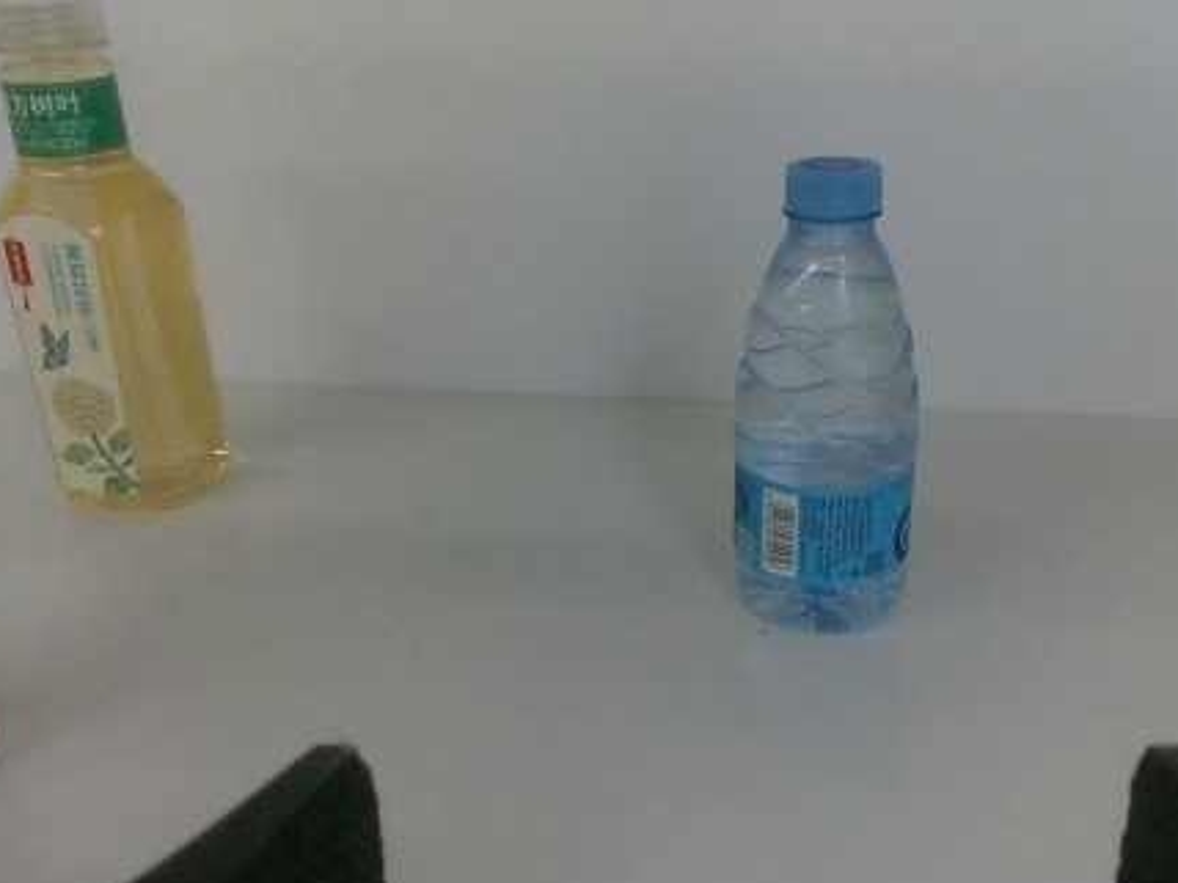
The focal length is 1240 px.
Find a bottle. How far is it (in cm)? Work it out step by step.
Location: (829, 375)
Endpoints: (827, 158), (827, 631)
Size in the image = 631 - 158 = 473 px
Real size: about 16.3 cm
Depth = focal length * real size / size in the image = 1240 * 16.3 / 473 = 42.7 cm
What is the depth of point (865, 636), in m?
0.450
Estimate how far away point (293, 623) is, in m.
0.463
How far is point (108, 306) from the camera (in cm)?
50.1
